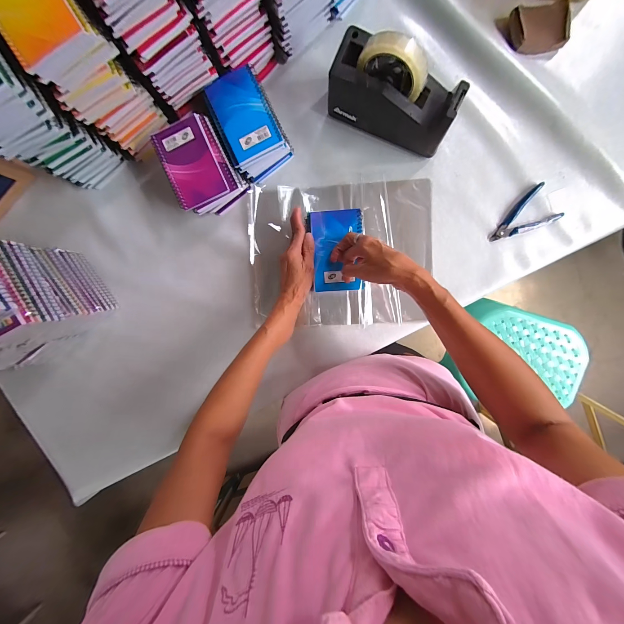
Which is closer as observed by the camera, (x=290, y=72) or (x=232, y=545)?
(x=232, y=545)

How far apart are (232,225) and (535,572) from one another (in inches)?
21.42

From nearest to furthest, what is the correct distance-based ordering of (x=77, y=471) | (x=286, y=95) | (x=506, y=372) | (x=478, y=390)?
(x=506, y=372)
(x=478, y=390)
(x=286, y=95)
(x=77, y=471)

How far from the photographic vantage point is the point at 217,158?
0.437 meters

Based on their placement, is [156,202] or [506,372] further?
[156,202]

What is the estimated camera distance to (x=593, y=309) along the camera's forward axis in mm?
1334

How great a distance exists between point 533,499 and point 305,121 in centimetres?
58.2

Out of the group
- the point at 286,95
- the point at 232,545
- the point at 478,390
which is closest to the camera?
the point at 232,545

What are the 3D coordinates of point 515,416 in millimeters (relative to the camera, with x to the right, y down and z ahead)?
(222, 115, 289)

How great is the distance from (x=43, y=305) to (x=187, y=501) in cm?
36.6

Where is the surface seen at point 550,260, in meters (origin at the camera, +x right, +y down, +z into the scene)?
(0.426, -0.091, 0.474)

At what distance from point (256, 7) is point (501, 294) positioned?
143.7 cm

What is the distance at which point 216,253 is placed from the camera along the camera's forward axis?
0.513 meters

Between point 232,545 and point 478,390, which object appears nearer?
point 232,545

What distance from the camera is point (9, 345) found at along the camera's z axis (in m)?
0.406

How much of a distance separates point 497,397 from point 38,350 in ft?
2.374

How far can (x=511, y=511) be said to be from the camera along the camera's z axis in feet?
0.519

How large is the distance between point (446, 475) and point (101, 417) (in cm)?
68.7

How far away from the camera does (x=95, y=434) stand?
58.0 cm

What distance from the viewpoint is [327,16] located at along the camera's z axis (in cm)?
45.0

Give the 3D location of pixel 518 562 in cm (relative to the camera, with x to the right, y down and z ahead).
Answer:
(10.3, 12.5, 13.3)

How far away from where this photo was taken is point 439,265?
48.6cm

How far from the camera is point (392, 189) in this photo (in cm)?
47.9
